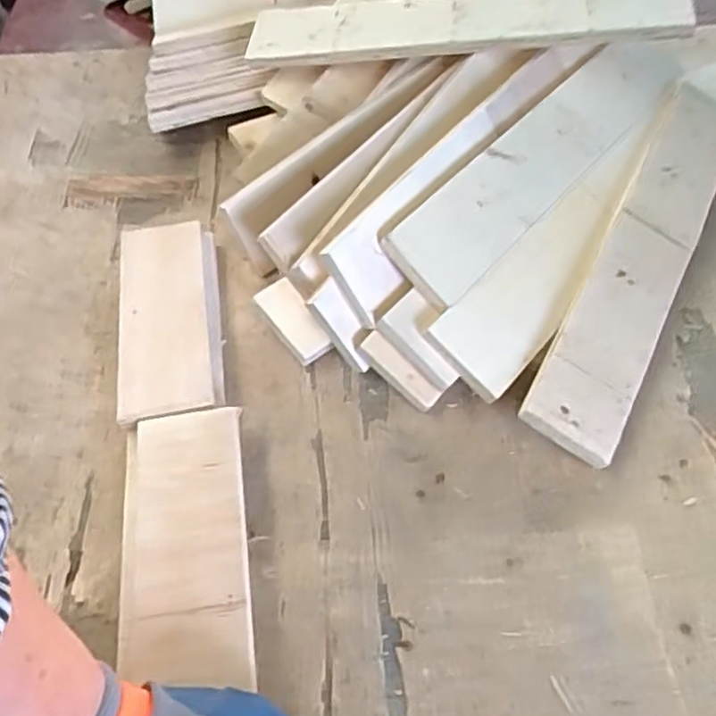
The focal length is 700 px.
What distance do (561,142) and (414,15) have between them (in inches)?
7.17

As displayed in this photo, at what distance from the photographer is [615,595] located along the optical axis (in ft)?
1.452

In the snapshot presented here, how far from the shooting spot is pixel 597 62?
2.055ft

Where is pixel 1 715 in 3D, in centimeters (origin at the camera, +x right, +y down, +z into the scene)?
(-15.4, 15.4, 30.4)

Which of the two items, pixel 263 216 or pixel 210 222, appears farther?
pixel 210 222

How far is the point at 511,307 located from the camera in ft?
1.720

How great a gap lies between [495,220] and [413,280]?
0.085 m

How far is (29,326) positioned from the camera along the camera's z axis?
609 mm

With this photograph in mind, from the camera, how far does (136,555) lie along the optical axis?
1.463 feet

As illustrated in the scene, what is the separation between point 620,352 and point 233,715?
354mm

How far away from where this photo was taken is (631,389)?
0.509 metres

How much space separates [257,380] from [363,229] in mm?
147

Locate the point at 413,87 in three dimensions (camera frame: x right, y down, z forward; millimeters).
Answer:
(49, -240, 624)

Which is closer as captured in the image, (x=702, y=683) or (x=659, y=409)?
(x=702, y=683)

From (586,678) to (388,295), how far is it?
0.930 feet

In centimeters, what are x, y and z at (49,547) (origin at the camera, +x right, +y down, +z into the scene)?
(-21.2, 13.0, 48.4)

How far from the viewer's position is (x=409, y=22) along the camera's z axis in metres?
0.634

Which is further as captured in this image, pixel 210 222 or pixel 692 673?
pixel 210 222

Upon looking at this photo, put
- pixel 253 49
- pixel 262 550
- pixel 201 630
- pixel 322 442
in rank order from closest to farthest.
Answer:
pixel 201 630 → pixel 262 550 → pixel 322 442 → pixel 253 49

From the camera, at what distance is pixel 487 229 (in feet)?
1.769

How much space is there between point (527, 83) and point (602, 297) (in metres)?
0.202

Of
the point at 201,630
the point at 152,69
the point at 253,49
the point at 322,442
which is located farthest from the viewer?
the point at 152,69

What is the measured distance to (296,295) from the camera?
544mm
